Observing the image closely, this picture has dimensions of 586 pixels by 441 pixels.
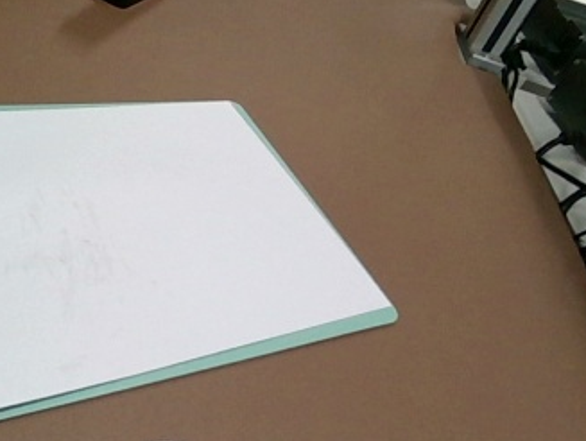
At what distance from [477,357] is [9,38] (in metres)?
0.39

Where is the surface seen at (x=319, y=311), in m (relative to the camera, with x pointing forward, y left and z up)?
(0.404, -0.015, -0.053)

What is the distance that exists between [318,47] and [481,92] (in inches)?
7.16

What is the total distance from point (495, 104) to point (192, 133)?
0.37 meters

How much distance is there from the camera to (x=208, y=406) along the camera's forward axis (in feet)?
1.07

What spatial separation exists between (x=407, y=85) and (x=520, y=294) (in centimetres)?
26.5

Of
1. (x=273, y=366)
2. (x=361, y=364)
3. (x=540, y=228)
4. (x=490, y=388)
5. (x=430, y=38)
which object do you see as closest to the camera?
(x=273, y=366)

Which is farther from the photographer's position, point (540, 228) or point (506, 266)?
point (540, 228)

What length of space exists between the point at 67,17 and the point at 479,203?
0.36 m

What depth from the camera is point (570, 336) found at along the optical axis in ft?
1.59

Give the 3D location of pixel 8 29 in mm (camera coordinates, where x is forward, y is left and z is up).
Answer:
(504, 211, 141)

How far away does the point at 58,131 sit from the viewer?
0.43 meters

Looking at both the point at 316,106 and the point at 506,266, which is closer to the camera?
the point at 506,266

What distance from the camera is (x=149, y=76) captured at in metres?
0.53

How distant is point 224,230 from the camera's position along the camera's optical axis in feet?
1.40

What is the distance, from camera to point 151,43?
566 mm

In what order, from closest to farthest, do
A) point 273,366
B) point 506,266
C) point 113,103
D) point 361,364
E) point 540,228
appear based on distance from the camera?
1. point 273,366
2. point 361,364
3. point 113,103
4. point 506,266
5. point 540,228

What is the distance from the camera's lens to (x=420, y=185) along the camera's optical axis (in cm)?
55.8

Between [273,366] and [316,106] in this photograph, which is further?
[316,106]

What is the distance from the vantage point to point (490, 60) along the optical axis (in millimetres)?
802

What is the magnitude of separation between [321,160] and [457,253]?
0.12 m

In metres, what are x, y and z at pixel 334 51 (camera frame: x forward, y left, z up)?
(0.681, -0.037, 0.159)

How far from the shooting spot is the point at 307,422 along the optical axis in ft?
1.13
